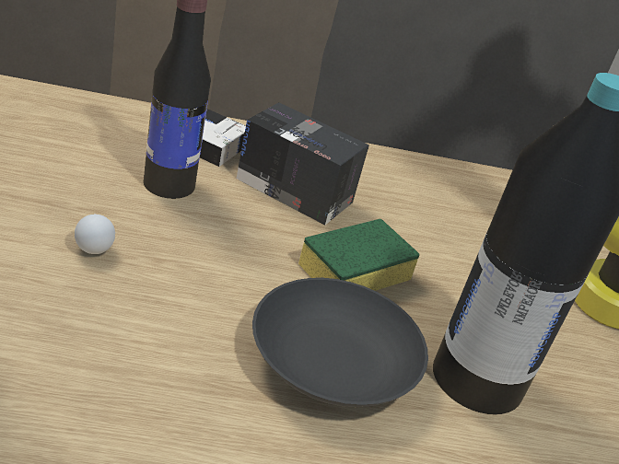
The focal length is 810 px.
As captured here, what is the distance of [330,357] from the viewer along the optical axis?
751 mm

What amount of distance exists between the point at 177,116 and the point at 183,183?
3.44 inches

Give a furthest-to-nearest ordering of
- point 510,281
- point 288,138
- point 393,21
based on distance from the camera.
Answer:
point 393,21, point 288,138, point 510,281

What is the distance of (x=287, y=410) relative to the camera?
0.694 m

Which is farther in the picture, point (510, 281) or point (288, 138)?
point (288, 138)

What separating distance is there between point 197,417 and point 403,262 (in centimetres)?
29.2

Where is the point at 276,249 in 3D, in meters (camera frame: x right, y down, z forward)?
(-0.035, 0.018, 0.876)

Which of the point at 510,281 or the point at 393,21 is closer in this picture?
the point at 510,281

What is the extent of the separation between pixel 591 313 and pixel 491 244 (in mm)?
273

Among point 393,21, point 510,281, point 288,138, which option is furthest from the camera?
point 393,21

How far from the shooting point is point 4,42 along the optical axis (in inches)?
51.13

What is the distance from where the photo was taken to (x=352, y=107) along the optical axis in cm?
135.8

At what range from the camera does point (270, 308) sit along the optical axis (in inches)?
29.85

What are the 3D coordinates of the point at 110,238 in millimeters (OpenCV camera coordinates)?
(-195, 7, 793)

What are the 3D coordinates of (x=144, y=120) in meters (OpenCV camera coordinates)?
(-0.213, -0.144, 1.040)

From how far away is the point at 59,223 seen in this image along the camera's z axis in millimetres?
834

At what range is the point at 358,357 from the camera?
2.491ft

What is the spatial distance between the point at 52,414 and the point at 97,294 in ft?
0.492

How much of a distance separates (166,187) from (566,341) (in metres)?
0.459

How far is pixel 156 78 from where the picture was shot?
33.13 inches

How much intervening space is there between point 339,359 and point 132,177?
344mm

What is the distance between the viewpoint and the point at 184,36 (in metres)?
0.814
